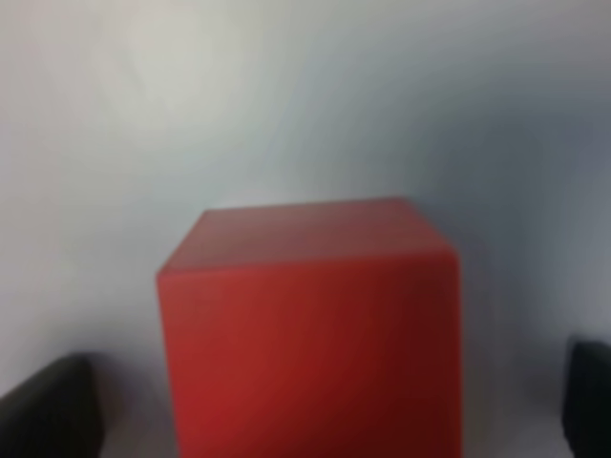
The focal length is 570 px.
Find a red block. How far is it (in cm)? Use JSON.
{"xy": [310, 315], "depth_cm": 8.1}
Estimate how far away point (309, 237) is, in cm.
9.1
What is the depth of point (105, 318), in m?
0.117
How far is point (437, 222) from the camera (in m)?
0.115
